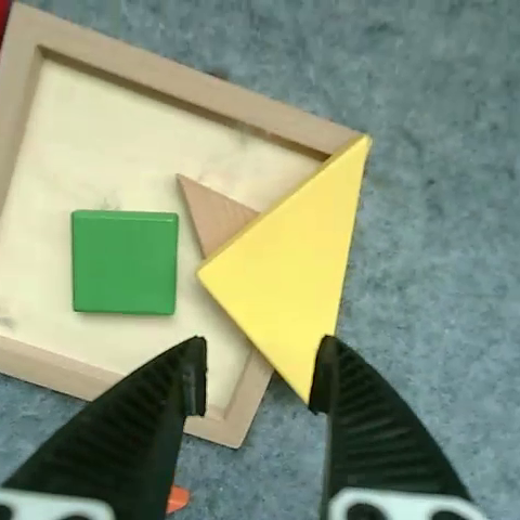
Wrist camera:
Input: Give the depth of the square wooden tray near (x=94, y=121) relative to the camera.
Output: approx. 16.5 cm
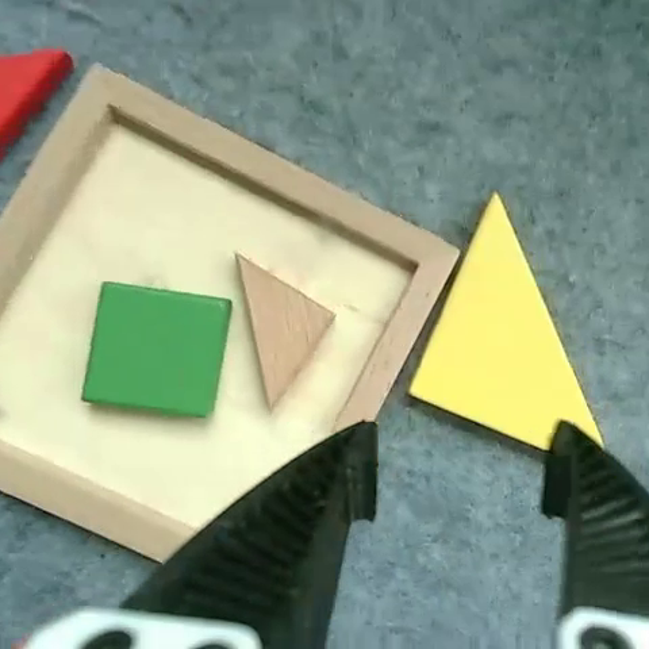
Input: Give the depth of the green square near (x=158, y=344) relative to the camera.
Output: approx. 17.3 cm
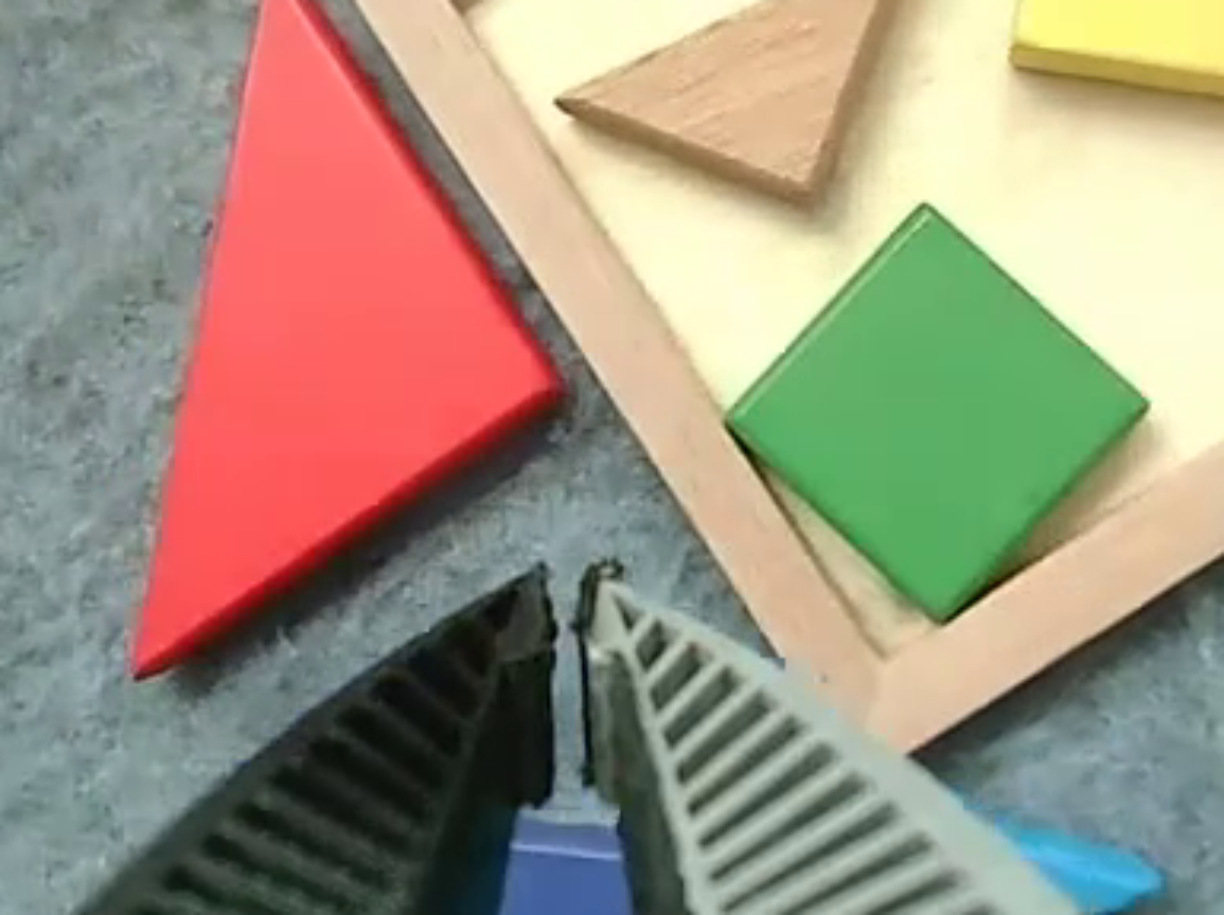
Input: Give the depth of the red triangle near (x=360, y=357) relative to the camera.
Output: approx. 18.4 cm
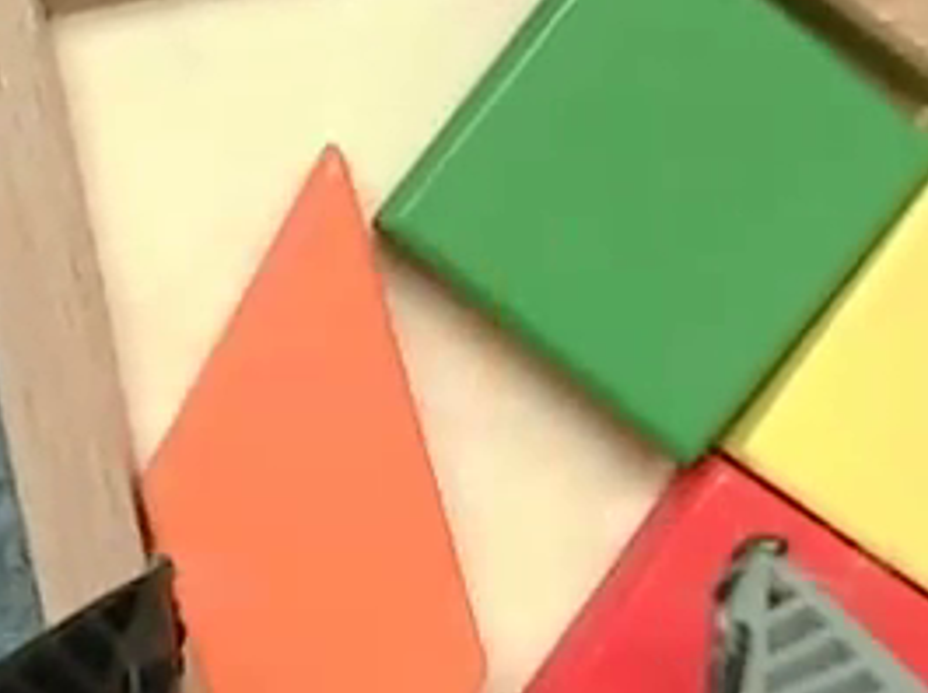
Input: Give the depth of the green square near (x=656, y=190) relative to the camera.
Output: approx. 13.6 cm
